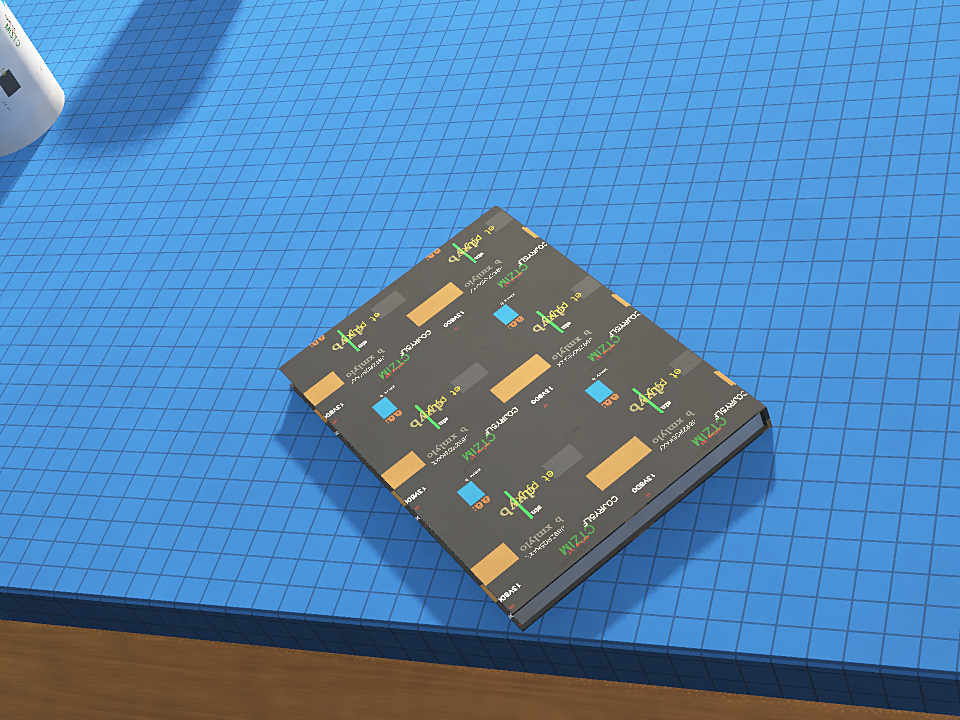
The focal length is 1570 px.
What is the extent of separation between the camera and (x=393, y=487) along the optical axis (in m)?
0.635

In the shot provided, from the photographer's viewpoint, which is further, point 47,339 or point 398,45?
point 398,45

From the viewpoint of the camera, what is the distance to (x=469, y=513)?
2.014 ft

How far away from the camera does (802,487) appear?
0.589 meters

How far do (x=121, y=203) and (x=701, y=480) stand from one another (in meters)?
0.391

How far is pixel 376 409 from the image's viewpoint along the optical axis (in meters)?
0.666

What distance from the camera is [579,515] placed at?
0.596 m

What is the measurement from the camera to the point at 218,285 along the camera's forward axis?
0.774m

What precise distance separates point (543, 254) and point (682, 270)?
62mm

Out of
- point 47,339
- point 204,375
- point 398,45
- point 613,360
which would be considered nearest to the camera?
point 613,360

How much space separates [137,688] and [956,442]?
3.636 feet

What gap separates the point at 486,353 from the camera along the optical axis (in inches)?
26.28

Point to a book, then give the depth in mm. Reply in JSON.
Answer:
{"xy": [522, 410], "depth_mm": 640}

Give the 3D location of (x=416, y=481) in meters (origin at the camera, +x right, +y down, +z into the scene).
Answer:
(-0.026, 0.049, 0.633)

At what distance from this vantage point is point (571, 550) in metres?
0.587

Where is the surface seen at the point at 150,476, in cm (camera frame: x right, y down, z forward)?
(-14.8, 5.2, 70.2)

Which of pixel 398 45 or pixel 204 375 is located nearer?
pixel 204 375

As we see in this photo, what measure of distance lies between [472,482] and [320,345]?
0.390 ft
